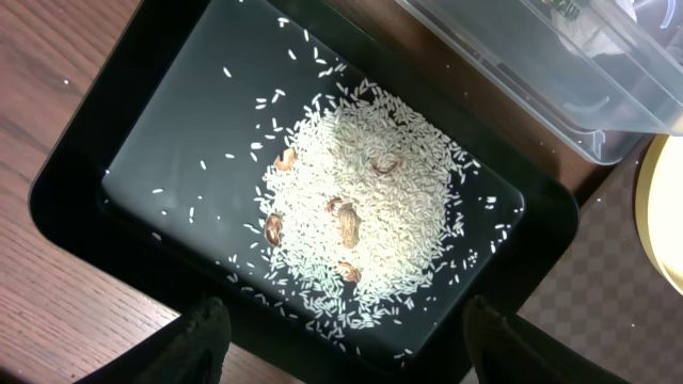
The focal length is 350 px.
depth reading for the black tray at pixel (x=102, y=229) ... 0.213 metres
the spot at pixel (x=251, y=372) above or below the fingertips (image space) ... below
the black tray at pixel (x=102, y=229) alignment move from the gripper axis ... 0.149 metres to the left / 0.042 metres down
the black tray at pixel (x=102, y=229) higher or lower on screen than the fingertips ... higher
